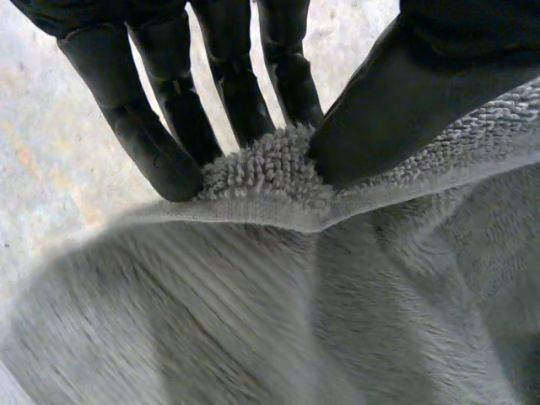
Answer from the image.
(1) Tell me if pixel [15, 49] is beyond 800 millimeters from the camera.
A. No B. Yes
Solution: A
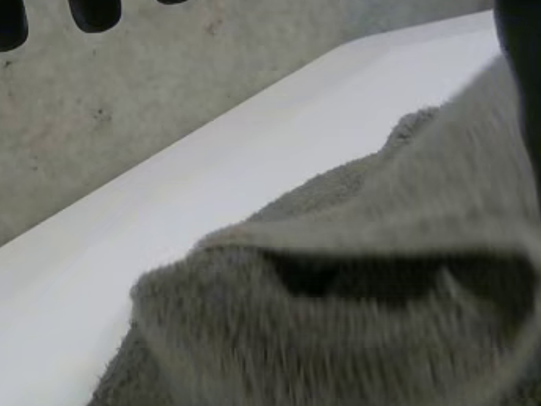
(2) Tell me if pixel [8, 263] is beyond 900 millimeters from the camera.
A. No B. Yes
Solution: A
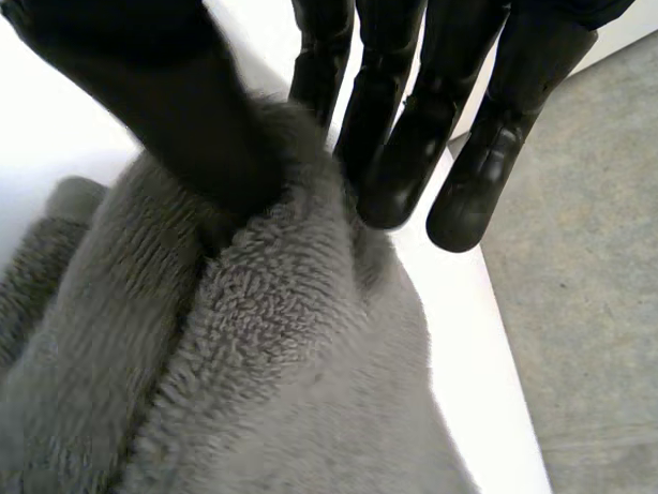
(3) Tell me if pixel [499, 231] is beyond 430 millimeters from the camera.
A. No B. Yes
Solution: B
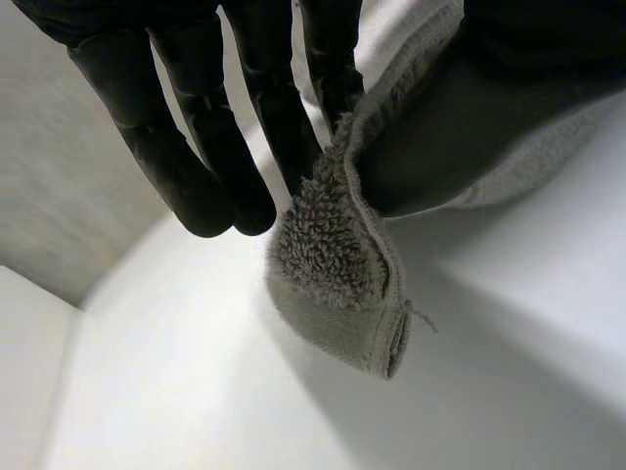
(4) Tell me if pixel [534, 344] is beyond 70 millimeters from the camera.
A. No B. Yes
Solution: B
